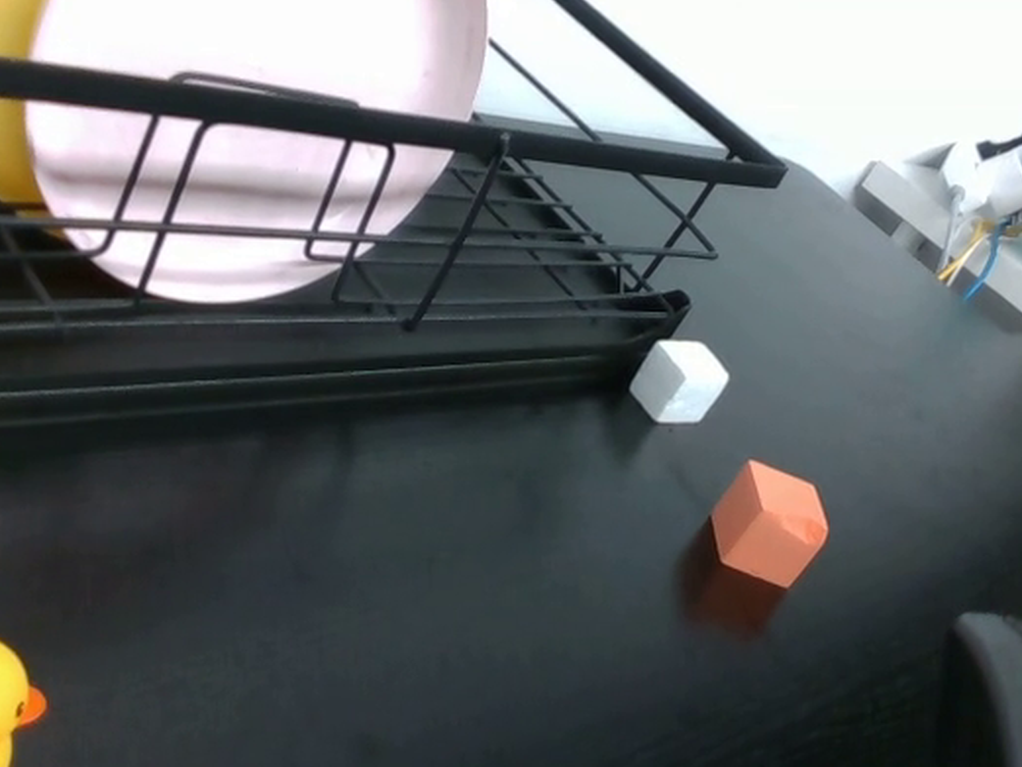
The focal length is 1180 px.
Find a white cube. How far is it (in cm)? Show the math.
Location: (681, 381)
Endpoints: (647, 357), (710, 406)
Apparent span = √((710 - 647)² + (406 - 357)²) = 80 px
Real span ≈ 4.3 cm
Depth = focal length · real span / apparent span = 1180 · 4.3 / 80 = 63.4 cm
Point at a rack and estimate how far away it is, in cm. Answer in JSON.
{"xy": [497, 289], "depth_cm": 62.7}
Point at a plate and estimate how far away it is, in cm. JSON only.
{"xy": [363, 8], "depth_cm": 48.3}
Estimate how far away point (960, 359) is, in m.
0.908
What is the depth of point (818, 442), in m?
0.681
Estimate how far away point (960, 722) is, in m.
0.107
